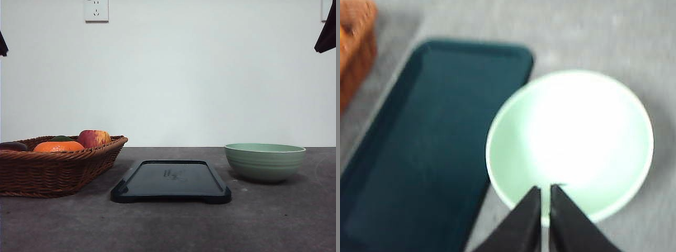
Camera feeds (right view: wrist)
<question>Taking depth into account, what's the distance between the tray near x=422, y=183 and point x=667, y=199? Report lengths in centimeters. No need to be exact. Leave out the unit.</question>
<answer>23</answer>
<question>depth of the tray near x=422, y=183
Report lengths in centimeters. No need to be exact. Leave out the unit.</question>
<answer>39</answer>
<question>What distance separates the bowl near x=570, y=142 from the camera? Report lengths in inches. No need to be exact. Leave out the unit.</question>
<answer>14</answer>
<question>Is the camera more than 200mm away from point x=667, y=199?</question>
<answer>Yep</answer>
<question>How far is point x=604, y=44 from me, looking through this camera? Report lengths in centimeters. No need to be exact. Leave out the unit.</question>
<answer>40</answer>
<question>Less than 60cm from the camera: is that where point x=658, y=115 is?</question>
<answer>Yep</answer>
